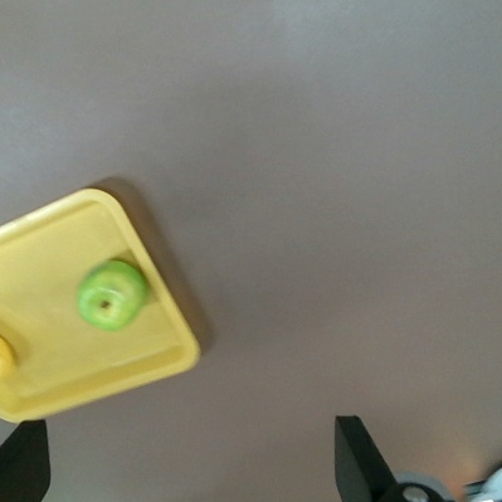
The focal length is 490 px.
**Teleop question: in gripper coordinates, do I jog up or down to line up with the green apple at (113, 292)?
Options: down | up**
down

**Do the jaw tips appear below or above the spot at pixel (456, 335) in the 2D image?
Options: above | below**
below

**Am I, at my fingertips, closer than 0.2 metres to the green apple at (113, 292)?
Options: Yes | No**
No

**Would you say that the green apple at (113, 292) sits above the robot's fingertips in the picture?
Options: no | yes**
yes

